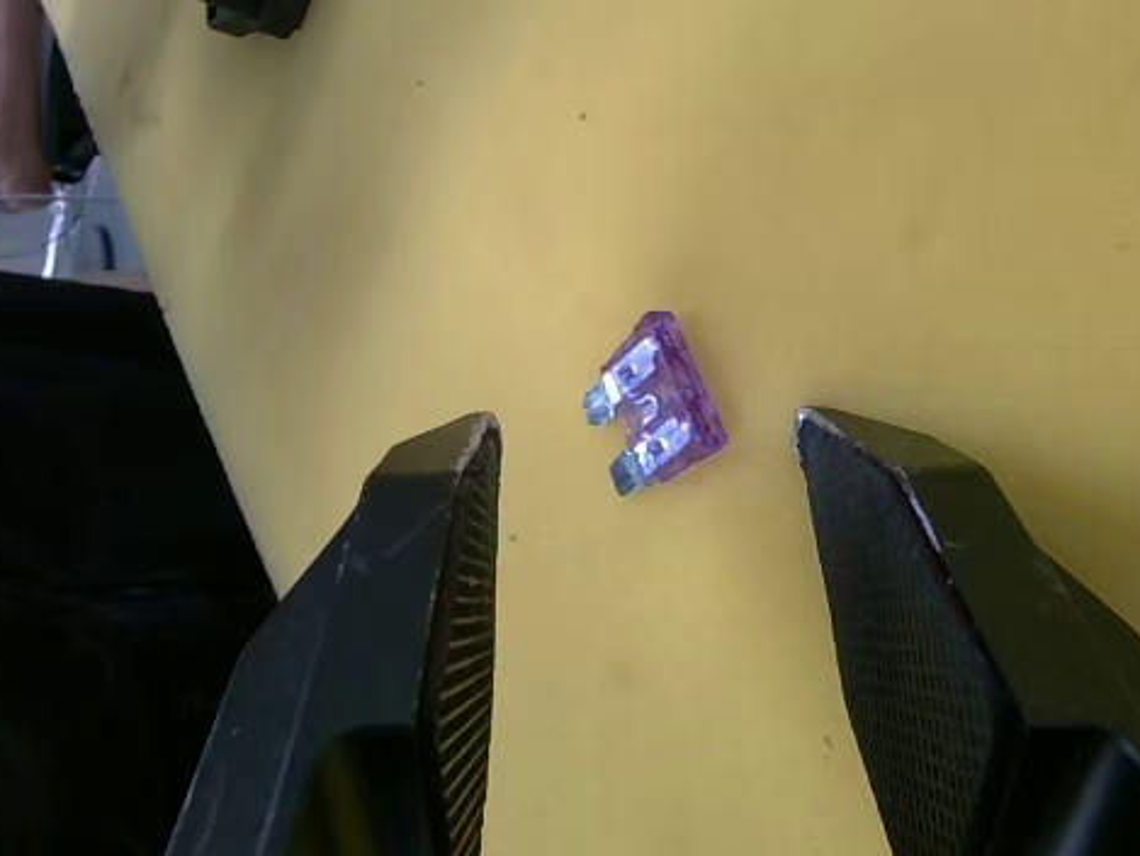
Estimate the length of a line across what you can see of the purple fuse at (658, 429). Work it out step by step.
Real size ~ 1.7 cm
Edges: (622, 349), (679, 475)
Size in the image = sqrt((679 - 622)**2 + (475 - 349)**2) = 138 px
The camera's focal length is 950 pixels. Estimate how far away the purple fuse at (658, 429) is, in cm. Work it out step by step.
Distance from the camera = focal length * real size / size in the image = 950 * 1.7 / 138 = 11.7 cm
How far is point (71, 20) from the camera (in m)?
0.36
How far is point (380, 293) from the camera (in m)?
0.17
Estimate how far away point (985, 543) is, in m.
0.07
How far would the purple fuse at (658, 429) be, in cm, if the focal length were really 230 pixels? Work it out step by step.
Distance from the camera = focal length * real size / size in the image = 230 * 1.7 / 138 = 2.8 cm
